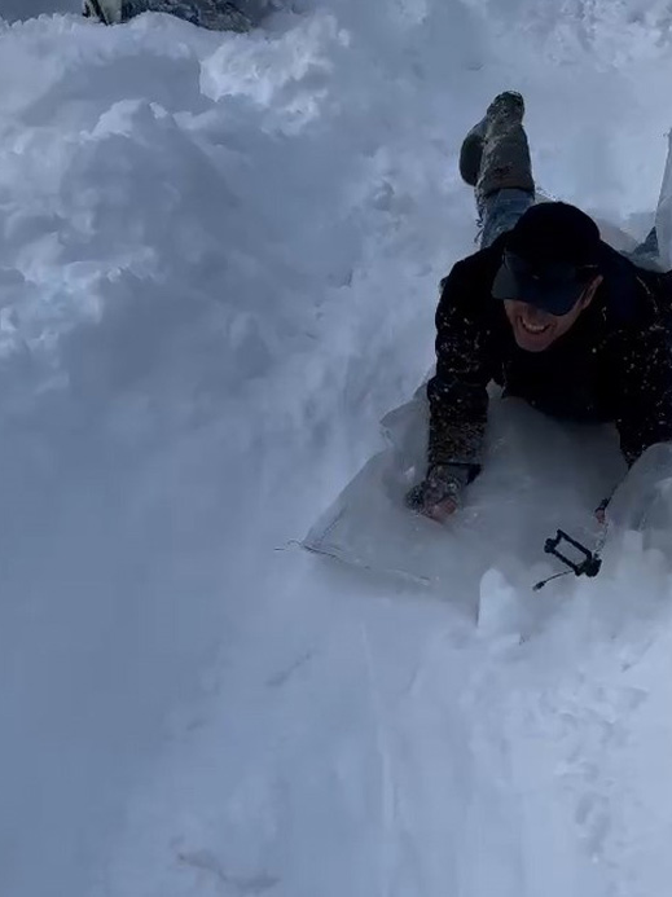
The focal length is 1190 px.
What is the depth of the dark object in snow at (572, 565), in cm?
287.3
